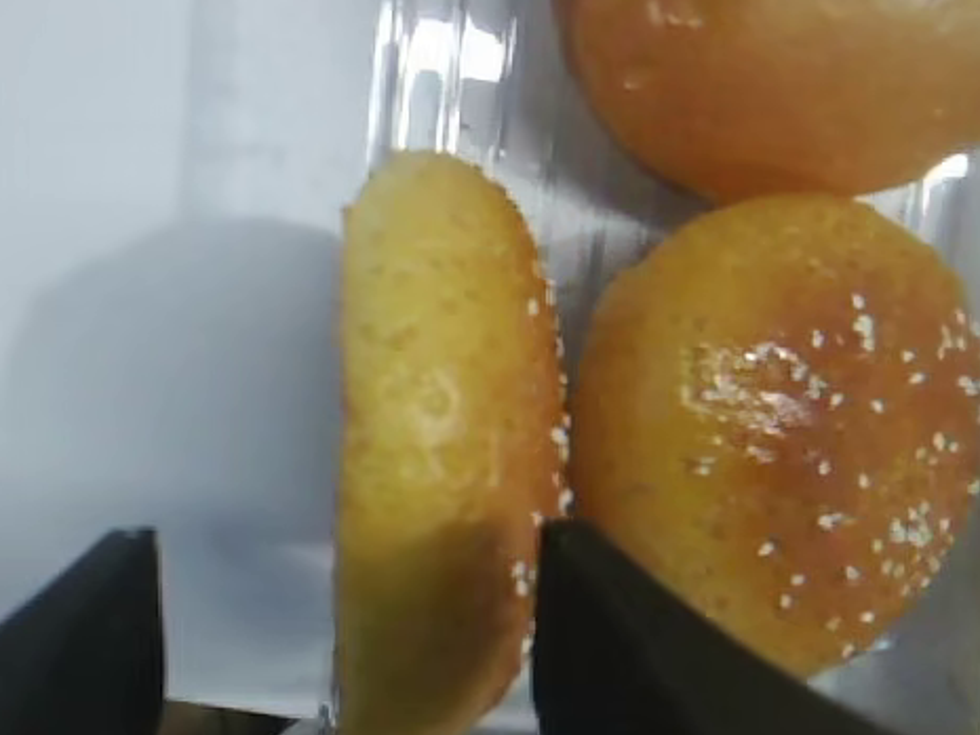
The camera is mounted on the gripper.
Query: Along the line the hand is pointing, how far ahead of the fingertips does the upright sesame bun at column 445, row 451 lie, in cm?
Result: 1.2 centimetres along the approach axis.
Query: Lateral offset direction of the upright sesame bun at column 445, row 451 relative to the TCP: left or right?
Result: The upright sesame bun at column 445, row 451? right.
